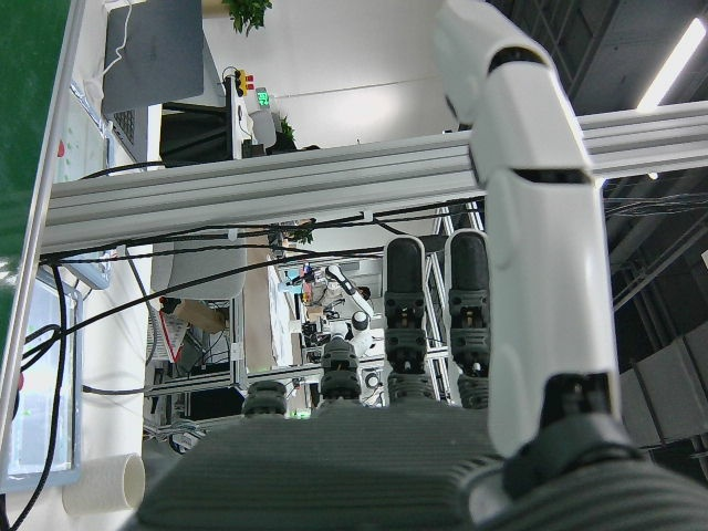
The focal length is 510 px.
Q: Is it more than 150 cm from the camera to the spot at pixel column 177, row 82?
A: No
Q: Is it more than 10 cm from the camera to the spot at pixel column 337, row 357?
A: Yes
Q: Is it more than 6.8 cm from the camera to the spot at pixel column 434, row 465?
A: Yes
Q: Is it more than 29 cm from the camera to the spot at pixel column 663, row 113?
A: Yes
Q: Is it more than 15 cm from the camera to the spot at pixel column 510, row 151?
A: No
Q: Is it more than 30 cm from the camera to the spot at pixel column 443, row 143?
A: Yes
